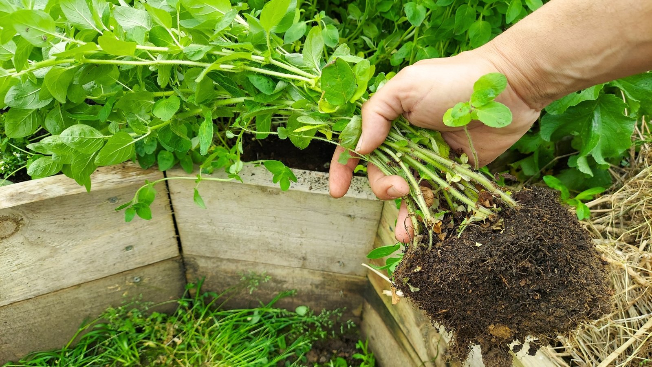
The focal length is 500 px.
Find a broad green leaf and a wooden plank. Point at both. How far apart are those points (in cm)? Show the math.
Broad green leaf: pixel (593, 127), depth ≈ 55.2 cm
Wooden plank: pixel (278, 221), depth ≈ 64.8 cm
Offset across the image ≈ 37.3 cm
Depth offset = 64.8 - 55.2 = 9.6 cm
Distance = √(offset across the image² + depth offset²) = √(37.3² + 9.6²) = 38.5 cm
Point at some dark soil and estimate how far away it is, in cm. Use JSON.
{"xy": [510, 278], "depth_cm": 37.9}
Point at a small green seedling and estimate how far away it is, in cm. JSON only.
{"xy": [481, 107], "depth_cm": 35.7}
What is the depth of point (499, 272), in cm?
37.9
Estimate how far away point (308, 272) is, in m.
0.717
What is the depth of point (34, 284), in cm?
61.4
